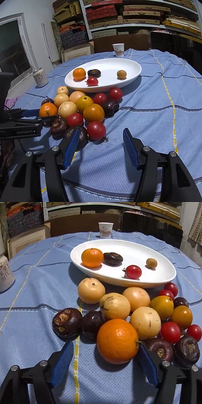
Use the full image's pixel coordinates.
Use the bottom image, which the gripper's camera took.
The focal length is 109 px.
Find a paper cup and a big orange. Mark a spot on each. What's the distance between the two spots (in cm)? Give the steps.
Paper cup: at (105, 232), depth ≈ 40.8 cm
Big orange: at (117, 341), depth ≈ 9.1 cm
Gap in the image plane ≈ 41.5 cm
Depth gap = 40.8 - 9.1 = 31.7 cm
Distance = √(gap in the image plane² + depth gap²) = √(41.5² + 31.7²) = 52.2 cm
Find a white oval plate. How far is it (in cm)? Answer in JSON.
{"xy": [159, 281], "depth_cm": 15.3}
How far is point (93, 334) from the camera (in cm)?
11.8
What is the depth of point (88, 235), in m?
0.460
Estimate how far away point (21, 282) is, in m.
0.205
